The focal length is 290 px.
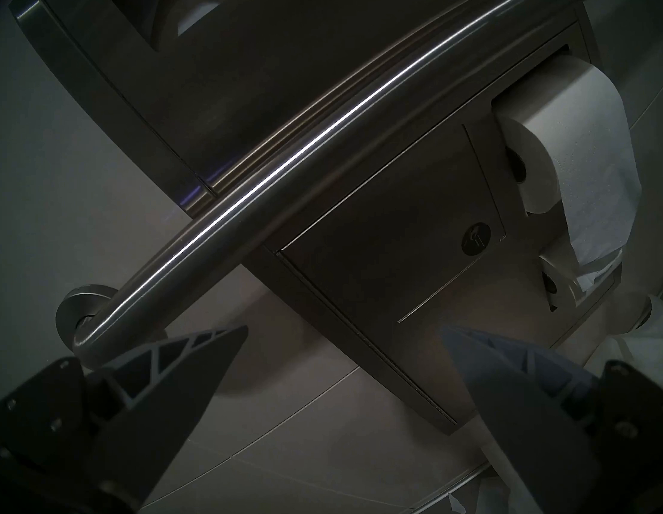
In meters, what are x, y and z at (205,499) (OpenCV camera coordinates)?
(-0.196, 0.374, 0.391)

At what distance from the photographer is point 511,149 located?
0.254 metres

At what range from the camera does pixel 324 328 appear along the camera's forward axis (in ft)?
0.963

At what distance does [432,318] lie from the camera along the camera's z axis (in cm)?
33.0

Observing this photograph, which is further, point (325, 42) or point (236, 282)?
point (236, 282)

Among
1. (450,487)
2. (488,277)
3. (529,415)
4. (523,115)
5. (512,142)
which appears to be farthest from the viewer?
(450,487)

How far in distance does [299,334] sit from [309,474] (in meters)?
0.282

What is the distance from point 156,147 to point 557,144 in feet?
1.017

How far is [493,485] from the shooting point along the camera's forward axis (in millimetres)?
556

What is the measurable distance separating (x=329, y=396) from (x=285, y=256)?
203 millimetres

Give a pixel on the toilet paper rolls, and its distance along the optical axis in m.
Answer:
(560,118), 0.210 m

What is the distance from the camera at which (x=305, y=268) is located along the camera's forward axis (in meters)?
0.260

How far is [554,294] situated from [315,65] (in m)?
0.408

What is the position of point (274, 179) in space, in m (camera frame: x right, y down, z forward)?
(-0.032, -0.043, 0.163)

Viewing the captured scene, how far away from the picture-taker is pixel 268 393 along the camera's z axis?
32.6 centimetres

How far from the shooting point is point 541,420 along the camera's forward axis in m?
0.061

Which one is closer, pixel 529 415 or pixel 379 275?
pixel 529 415

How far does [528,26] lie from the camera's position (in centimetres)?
15.4
